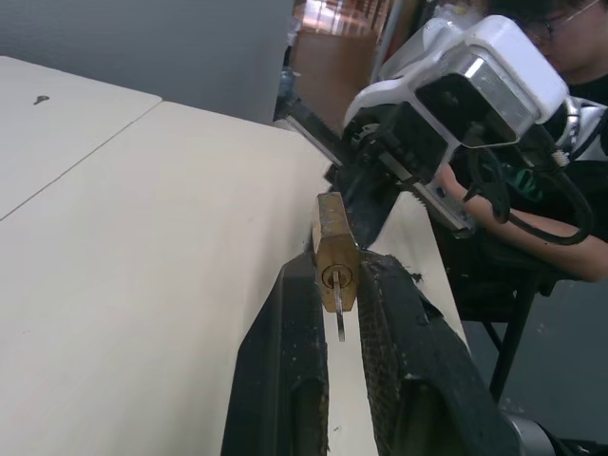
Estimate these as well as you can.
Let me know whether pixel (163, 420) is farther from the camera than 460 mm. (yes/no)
no
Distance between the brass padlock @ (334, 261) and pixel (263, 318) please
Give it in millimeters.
roughly 29 mm
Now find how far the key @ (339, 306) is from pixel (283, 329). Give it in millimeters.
roughly 30 mm
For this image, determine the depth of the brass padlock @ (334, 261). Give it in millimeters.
roughly 96 mm
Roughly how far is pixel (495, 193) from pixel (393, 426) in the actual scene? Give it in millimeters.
roughly 200 mm
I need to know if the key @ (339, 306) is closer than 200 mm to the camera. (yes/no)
yes
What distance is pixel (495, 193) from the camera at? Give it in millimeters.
roughly 226 mm
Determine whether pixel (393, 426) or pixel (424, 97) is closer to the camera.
pixel (393, 426)
